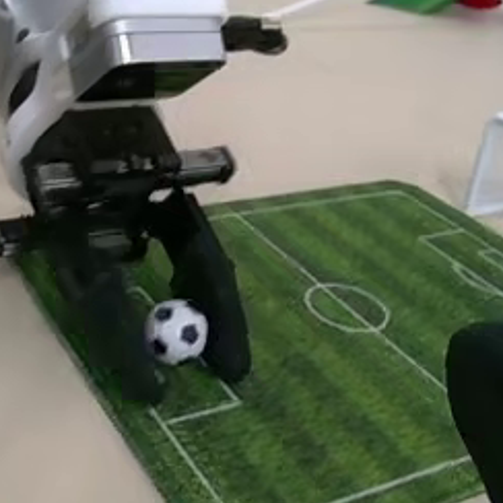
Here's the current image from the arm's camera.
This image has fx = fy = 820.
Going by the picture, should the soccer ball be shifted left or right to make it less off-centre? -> right
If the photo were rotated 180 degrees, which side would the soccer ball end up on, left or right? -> right
